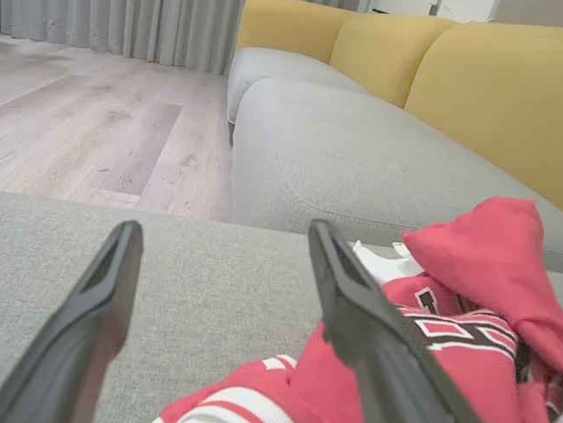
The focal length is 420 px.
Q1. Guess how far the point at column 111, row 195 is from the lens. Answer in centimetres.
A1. 115.5 cm.

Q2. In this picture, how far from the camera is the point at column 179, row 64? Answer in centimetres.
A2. 337.2 cm.

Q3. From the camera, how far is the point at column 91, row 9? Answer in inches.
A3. 121.7 in.

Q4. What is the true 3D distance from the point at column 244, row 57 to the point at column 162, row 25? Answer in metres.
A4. 1.498 m.

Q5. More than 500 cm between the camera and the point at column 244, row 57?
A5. No.

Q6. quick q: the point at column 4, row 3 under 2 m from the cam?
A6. No.

